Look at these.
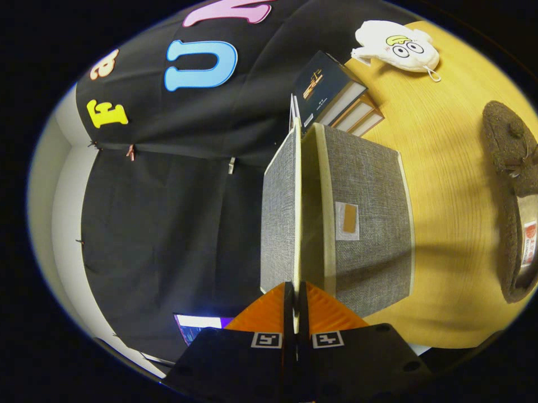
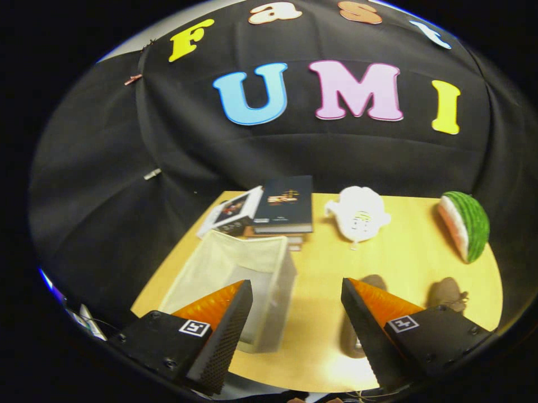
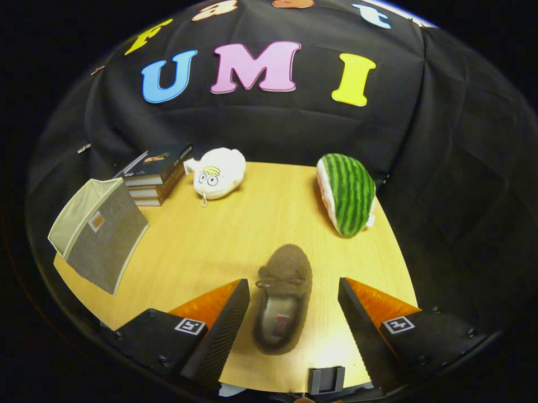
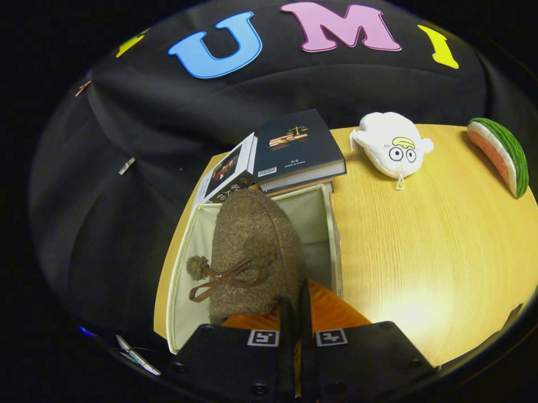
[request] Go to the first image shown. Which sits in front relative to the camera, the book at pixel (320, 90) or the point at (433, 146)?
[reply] the point at (433, 146)
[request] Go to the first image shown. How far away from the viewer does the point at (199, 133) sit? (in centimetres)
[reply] 90.2 centimetres
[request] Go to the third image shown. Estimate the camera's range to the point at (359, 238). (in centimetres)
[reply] 38.8 centimetres
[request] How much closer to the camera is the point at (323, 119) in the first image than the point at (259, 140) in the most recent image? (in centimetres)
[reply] 12.2 centimetres
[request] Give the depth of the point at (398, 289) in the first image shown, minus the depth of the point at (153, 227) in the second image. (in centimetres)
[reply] -76.7 centimetres
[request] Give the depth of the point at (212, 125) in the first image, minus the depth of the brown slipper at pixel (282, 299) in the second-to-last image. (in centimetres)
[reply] 61.6 centimetres
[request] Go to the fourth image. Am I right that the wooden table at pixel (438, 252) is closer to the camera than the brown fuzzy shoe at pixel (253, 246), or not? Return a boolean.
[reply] false
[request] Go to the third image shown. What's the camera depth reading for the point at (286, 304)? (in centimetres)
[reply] 22.6 centimetres
